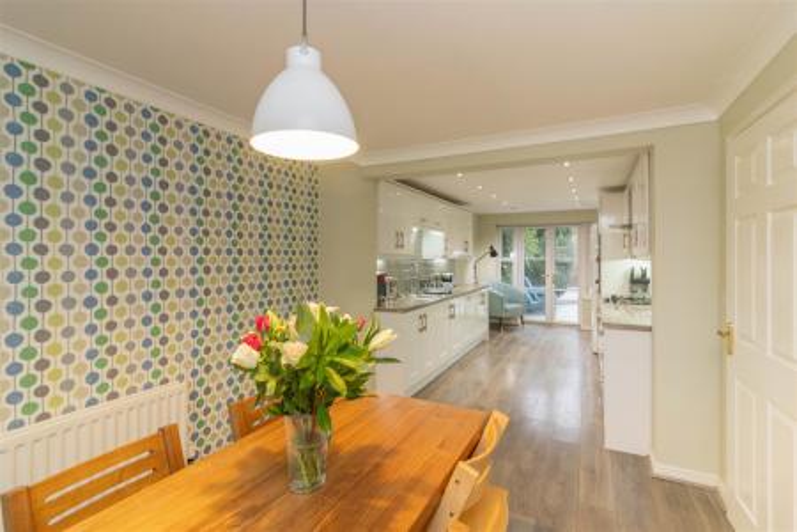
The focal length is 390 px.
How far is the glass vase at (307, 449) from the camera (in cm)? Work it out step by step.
Opposite edges: (305, 414), (309, 492)
True size: about 23.0 cm
Size in the image = sqrt((309 - 305)^2 + (492 - 414)^2) = 78 px
Depth = focal length * true size / size in the image = 390 * 23.0 / 78 = 115.0 cm
